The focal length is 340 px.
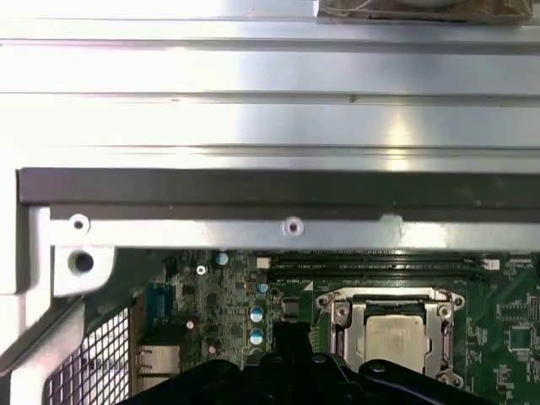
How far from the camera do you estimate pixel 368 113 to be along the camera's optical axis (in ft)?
0.840

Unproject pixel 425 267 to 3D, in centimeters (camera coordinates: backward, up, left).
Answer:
(-22.7, -4.2, -10.7)

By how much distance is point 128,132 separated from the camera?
0.252 metres

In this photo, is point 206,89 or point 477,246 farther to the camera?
point 206,89

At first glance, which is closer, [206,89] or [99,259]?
[99,259]

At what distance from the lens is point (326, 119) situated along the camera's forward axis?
25.6 centimetres

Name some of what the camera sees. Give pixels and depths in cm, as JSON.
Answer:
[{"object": "cpu cover", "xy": [385, 297], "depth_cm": 22.6}]

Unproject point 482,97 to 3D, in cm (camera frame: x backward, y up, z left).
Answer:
(-25.6, 8.4, -16.5)

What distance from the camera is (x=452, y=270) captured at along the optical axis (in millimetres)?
227

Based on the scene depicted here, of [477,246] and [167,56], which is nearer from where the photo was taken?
[477,246]

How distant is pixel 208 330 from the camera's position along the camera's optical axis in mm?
226

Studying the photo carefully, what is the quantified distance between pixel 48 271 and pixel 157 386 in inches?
1.72

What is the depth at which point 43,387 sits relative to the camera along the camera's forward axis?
0.092 meters

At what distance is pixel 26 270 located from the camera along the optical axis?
0.254 feet

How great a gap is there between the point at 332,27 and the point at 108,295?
0.238 metres

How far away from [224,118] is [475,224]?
206 mm

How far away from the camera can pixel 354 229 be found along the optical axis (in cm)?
7.8

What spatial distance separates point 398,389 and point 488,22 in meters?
0.278
